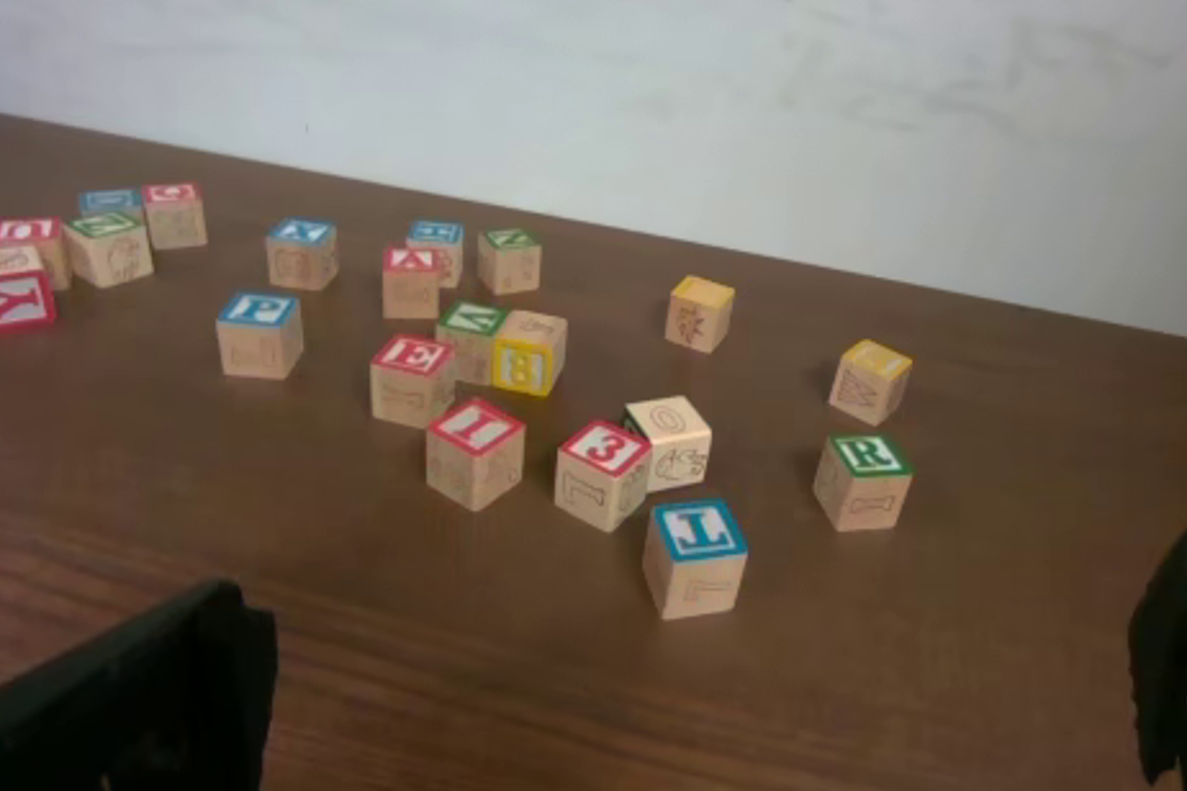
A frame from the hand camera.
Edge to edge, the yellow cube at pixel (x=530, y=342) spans 3.5 centimetres.
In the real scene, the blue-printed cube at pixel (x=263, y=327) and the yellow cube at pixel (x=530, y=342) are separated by 12.6 centimetres, point to point.
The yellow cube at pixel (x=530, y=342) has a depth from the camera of 42.0 centimetres.
